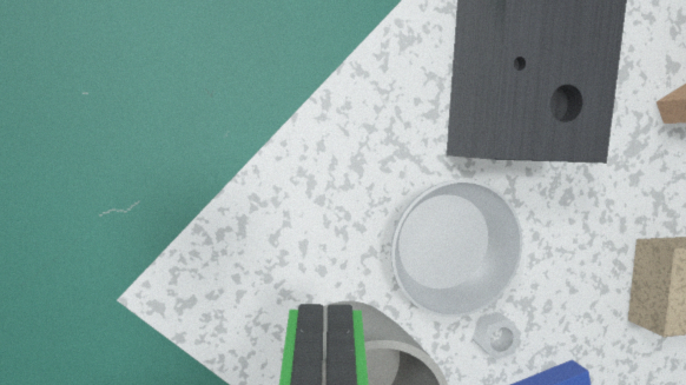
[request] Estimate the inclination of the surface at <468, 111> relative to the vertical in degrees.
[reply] ~0°
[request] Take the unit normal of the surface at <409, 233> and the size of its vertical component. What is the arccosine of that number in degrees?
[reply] ~0°
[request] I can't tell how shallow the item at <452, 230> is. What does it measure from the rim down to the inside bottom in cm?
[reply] ~1.5 cm
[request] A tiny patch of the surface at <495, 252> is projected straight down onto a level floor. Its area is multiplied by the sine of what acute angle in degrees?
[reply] ~34°
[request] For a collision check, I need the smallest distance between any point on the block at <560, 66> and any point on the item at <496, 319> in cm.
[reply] ~7.8 cm
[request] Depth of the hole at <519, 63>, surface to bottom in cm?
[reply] ~0.5 cm
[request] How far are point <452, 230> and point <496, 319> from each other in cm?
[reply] ~5.1 cm
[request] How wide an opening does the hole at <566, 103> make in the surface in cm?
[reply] ~1.5 cm
